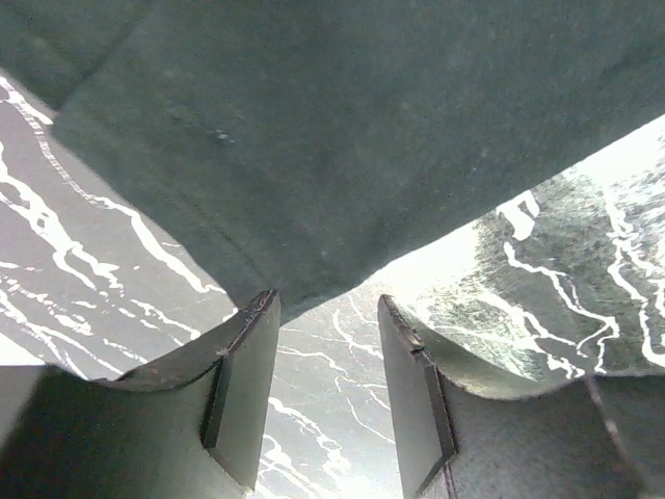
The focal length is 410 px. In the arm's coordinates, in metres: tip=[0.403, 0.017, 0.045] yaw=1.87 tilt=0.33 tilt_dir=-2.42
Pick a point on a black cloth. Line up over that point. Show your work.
Black cloth: pixel (306, 140)
Where the gripper would land: (340, 255)
Gap right in the image: about -0.014 m
Gap up in the image: about 0.050 m
Image right, in the arm's axes = (cos(yaw), sin(yaw)) = (cos(1.87), sin(1.87)) = (-0.295, 0.956)
Image up, in the arm's axes = (-sin(yaw), cos(yaw)) = (-0.956, -0.295)
Move = gap right * image right + gap up * image up = -0.014 * (-0.295, 0.956) + 0.050 * (-0.956, -0.295) = (-0.044, -0.028) m
New position = tip + move = (0.403, 0.017) + (-0.044, -0.028) = (0.359, -0.011) m
Length of the move = sqrt((-0.044)^2 + (-0.028)^2) = 0.052 m
Lined up to begin with (within 0.02 m)? 0.052 >= 0.02, so no
